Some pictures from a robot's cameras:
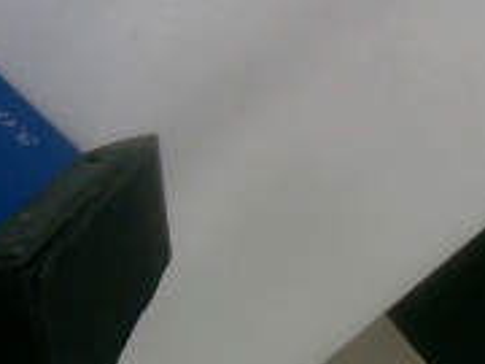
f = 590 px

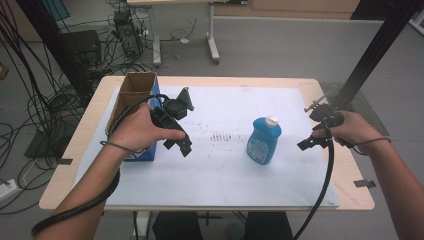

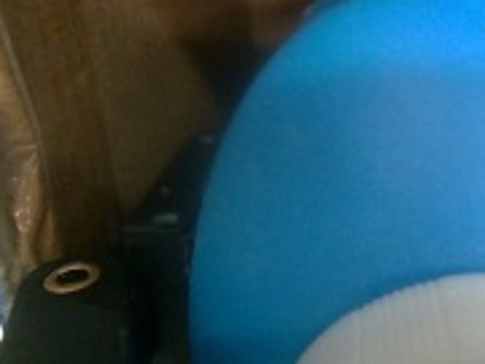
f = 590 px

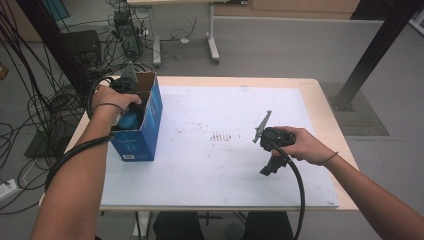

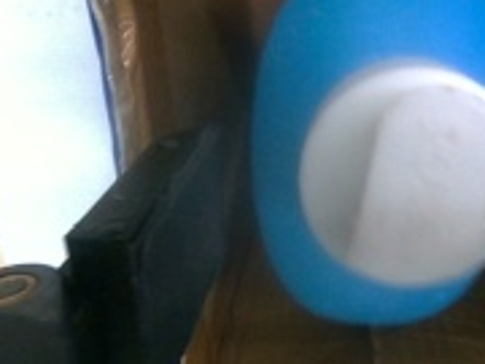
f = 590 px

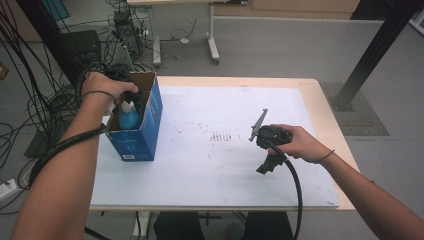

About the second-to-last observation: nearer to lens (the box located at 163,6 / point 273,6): box located at 163,6
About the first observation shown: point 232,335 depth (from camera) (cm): 28.7
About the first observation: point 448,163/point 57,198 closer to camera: point 57,198
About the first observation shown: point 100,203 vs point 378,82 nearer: point 100,203
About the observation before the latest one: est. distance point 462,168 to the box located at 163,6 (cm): 7.9
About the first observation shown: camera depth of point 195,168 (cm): 26.7
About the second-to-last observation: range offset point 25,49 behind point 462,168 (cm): 21.1
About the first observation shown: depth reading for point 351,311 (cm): 27.9
